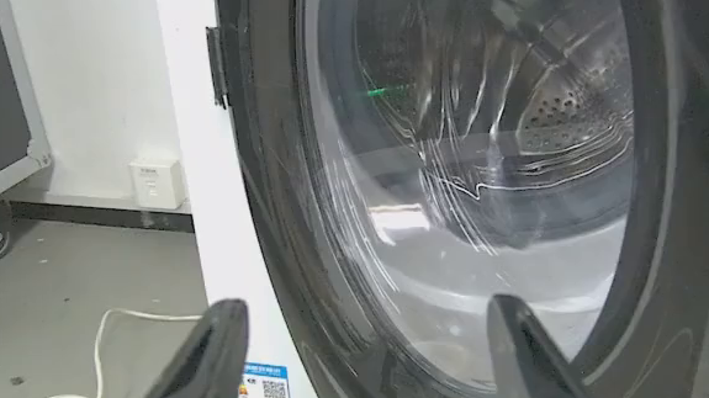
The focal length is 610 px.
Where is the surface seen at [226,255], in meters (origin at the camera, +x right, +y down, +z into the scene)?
(-0.130, 0.058, 0.606)

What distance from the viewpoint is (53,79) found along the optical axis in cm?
124.1

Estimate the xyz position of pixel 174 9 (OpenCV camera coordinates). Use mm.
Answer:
(-146, -151, 515)

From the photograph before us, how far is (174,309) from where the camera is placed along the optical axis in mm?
1028

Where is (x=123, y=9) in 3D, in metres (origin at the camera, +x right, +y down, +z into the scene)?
(-0.417, -0.338, 1.150)

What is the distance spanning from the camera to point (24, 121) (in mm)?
1246

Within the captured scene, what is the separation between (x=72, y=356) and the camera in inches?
36.28

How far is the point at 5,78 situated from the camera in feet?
3.924

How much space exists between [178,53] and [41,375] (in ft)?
2.017

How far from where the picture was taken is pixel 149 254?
47.75 inches

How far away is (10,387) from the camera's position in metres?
0.865

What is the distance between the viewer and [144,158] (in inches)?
49.19

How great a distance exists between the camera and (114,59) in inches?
46.99
